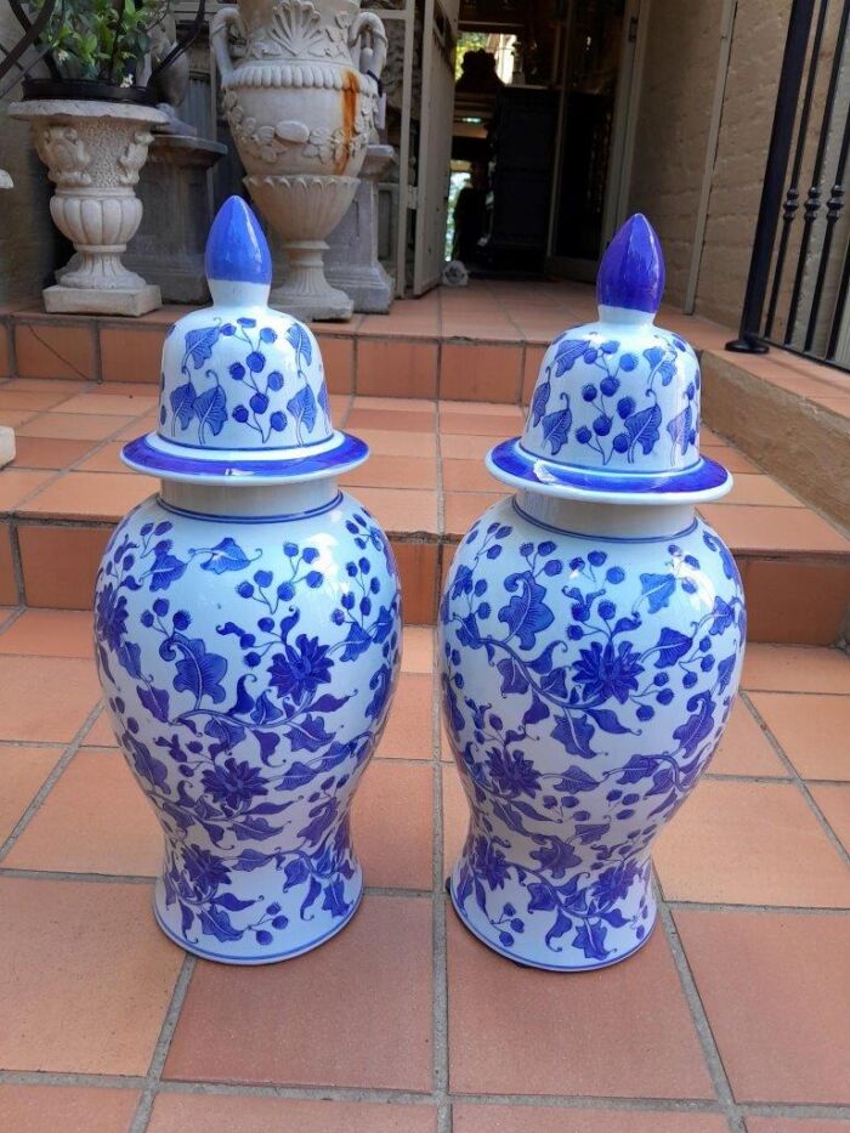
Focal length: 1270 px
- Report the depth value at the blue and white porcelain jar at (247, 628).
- ~38.7 in
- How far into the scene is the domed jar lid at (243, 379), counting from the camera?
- ~38.5 in
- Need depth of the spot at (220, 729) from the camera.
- ~39.5 in
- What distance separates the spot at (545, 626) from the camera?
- ~39.2 in
